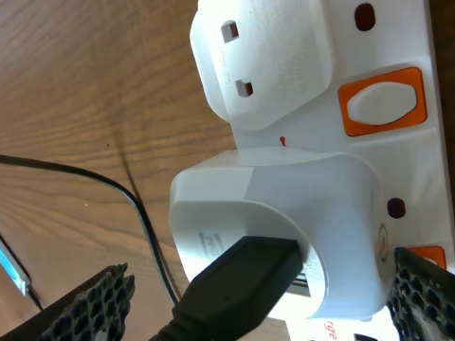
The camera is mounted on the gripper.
Is the orange switch at 375,95 small enough across to fit a 3 cm opening? (Y/N) Y
What depth does the camera see the white plug at 262,45 at? roughly 9.5 cm
When you look at this picture and think about how far things are from the camera, which would you say is nearer, the orange switch at 375,95 or the black connector at 234,293? the black connector
